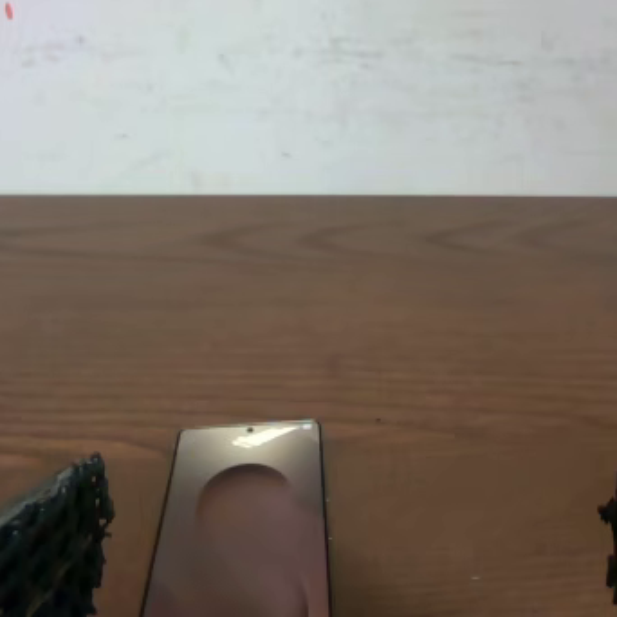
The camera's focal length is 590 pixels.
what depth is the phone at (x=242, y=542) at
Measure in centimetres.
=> 27.2 cm
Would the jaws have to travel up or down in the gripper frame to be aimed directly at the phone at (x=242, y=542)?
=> down
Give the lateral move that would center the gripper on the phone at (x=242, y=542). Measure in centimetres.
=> left 6.0 cm
